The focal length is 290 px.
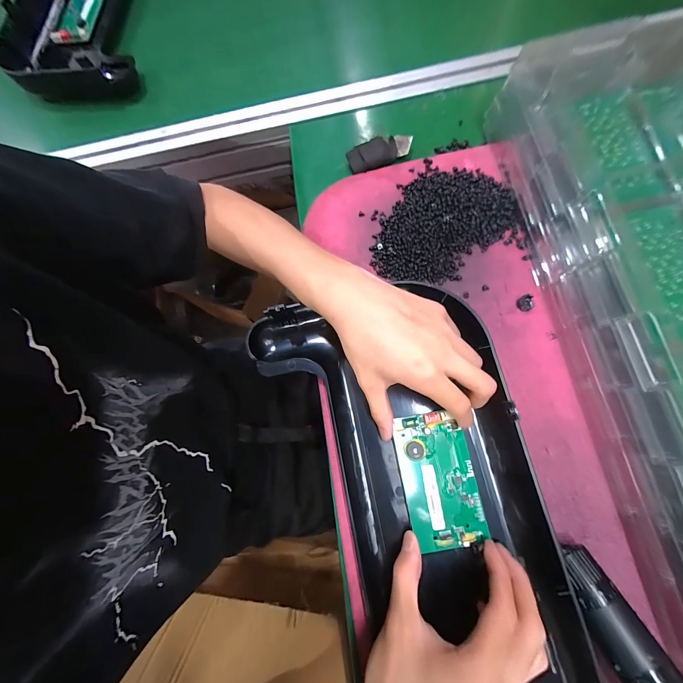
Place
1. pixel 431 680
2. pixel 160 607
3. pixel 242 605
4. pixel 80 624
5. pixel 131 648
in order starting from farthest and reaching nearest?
pixel 242 605 → pixel 160 607 → pixel 131 648 → pixel 80 624 → pixel 431 680

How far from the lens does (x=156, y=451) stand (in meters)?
0.291

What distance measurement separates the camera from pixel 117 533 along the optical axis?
22.9 cm

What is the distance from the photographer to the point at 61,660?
0.627 ft

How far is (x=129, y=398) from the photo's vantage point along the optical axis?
27.6 cm

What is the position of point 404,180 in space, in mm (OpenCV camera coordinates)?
(68, -174, 318)

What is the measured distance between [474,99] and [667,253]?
0.815ft

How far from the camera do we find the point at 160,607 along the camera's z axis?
0.917ft

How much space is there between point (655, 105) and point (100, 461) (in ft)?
1.783

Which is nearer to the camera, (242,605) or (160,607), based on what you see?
(160,607)

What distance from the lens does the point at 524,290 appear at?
0.929 ft

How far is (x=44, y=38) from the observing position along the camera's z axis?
46.7 cm

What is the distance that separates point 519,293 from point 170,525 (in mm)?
416

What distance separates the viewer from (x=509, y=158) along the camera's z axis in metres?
0.307

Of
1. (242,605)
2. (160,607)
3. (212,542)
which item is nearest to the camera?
(160,607)

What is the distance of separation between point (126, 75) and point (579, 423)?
697 mm

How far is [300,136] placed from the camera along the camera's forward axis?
384mm

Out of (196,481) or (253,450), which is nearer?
(196,481)

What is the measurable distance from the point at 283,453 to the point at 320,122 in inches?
18.32

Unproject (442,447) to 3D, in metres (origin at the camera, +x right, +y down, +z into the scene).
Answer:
(0.087, 0.092, 0.254)

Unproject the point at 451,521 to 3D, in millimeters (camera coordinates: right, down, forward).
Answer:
(91, 148, 241)

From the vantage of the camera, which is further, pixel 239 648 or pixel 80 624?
pixel 239 648

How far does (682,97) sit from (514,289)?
0.667ft
